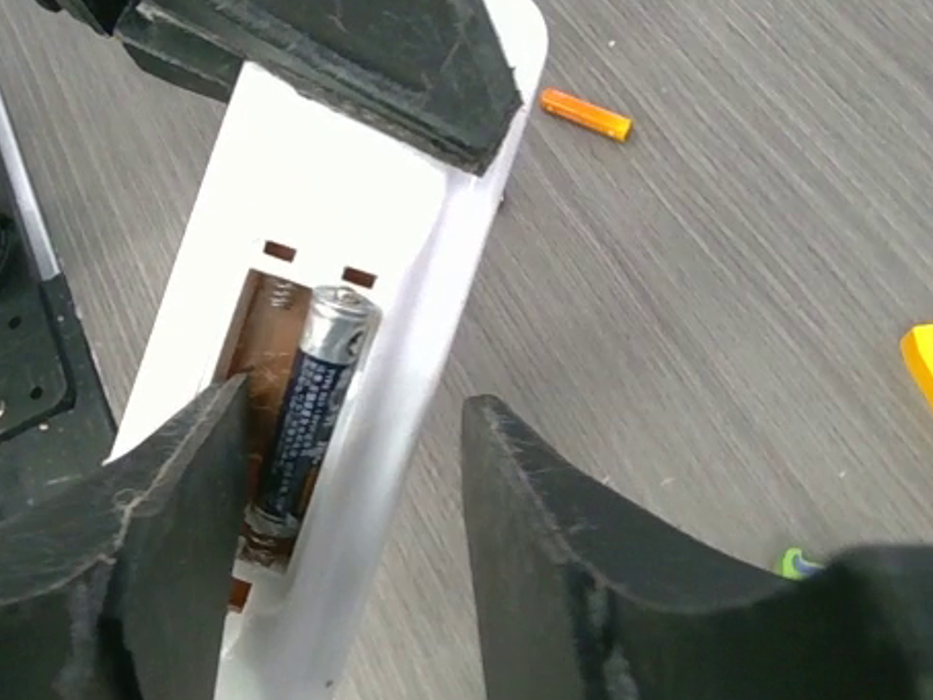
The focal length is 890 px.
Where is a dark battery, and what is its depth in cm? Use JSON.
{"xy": [342, 313], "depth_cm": 14.1}
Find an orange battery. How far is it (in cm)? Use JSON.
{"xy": [560, 103], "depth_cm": 40.6}
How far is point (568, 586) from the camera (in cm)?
7.4
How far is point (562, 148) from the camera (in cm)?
40.7
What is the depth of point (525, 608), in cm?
9.3
